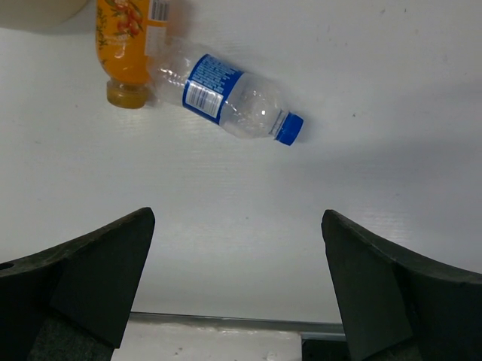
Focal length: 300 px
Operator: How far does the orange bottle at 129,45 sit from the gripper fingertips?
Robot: 20.8 cm.
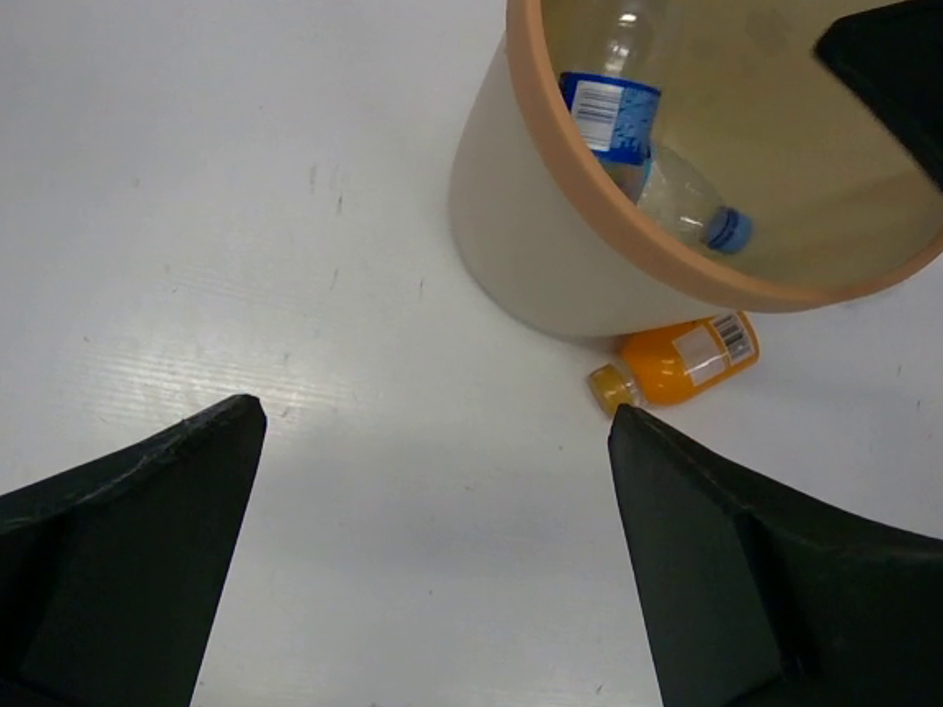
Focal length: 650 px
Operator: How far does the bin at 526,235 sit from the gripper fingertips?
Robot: 20.8 cm.
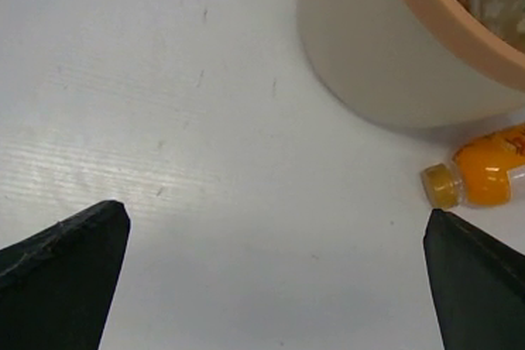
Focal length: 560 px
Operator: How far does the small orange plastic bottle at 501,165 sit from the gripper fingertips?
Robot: 35.3 cm.
